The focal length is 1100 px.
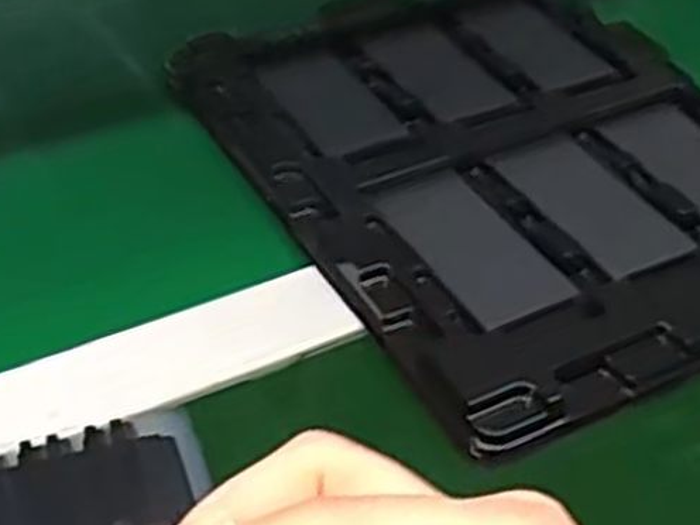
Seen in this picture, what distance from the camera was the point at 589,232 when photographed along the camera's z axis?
0.451 metres

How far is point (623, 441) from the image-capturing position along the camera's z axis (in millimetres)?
399

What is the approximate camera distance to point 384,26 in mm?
573

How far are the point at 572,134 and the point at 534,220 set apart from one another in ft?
0.237

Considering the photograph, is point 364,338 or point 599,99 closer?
point 364,338

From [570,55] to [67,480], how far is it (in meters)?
0.344

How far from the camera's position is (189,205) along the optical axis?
520 millimetres

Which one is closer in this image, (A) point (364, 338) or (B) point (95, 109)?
(A) point (364, 338)

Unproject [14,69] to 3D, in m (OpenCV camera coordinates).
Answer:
(-0.173, -0.100, 0.566)

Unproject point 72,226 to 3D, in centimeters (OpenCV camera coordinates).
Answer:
(-13.2, -1.7, 52.3)

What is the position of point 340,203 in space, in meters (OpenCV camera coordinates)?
(-0.004, -0.024, 0.451)

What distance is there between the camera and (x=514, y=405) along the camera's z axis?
0.374 meters

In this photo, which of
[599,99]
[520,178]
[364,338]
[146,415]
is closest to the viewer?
[146,415]

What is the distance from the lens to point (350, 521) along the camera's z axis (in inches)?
7.36

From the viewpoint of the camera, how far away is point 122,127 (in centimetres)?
54.2

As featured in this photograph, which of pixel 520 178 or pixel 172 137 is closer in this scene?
pixel 520 178

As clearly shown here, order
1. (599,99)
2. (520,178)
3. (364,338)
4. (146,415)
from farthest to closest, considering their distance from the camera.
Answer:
(599,99), (520,178), (364,338), (146,415)

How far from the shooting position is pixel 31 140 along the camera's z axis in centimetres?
54.5

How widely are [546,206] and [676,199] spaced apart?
0.181ft

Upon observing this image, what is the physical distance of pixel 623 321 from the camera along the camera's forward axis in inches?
16.23

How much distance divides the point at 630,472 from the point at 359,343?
10.8 cm

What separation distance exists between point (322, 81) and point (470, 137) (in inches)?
3.31

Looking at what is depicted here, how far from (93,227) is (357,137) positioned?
135 mm
